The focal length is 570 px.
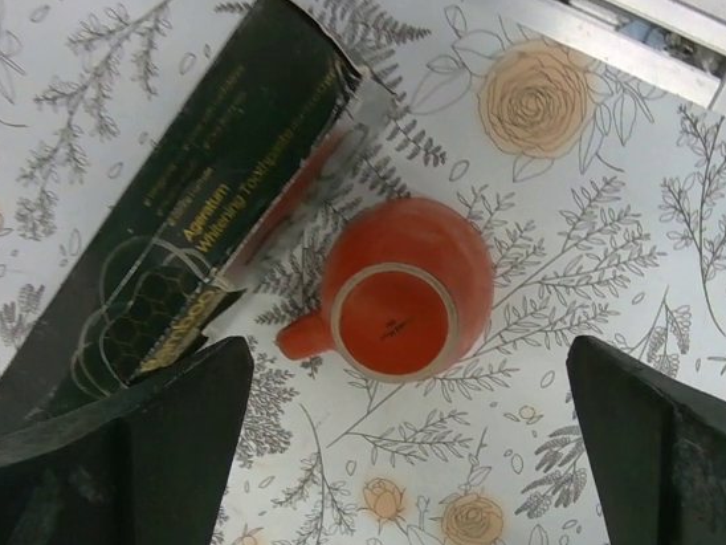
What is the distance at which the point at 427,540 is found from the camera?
0.249 meters

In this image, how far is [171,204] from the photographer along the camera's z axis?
185 mm

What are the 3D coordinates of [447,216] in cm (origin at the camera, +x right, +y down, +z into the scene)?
(3.0, -2.0, 20.2)

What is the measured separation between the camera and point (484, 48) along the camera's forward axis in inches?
8.00

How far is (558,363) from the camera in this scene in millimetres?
223

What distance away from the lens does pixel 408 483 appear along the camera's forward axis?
0.245m

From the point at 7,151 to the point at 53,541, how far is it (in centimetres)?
21.6

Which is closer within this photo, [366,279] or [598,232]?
[366,279]

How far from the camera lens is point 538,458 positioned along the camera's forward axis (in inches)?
9.16

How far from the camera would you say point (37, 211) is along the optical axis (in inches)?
9.67

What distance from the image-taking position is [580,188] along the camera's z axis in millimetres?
207

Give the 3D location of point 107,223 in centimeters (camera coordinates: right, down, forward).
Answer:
(-8.1, -1.6, 19.0)

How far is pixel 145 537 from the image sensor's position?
0.095m

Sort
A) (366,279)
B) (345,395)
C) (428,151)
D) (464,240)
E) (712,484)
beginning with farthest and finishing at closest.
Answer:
(345,395) → (428,151) → (464,240) → (366,279) → (712,484)

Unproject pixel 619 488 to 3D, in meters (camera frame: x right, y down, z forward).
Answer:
(0.052, 0.044, 0.111)

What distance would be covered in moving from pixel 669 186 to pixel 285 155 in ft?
0.454

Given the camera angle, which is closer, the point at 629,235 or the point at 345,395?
the point at 629,235

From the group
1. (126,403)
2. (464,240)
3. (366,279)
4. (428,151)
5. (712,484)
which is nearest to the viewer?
(712,484)

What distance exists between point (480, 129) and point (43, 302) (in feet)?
0.643

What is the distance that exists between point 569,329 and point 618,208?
50 millimetres

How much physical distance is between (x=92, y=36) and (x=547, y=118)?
0.174 m

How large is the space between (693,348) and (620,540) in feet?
0.425
